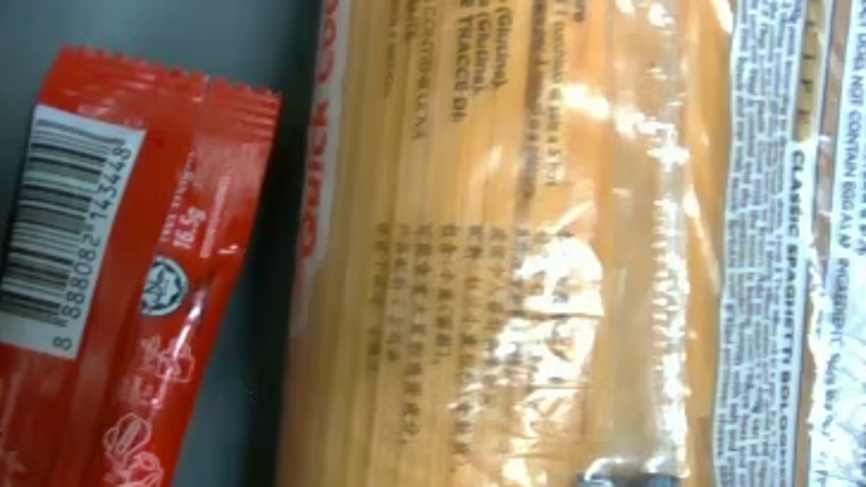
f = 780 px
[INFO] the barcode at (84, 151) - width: 1.2 centimeters.
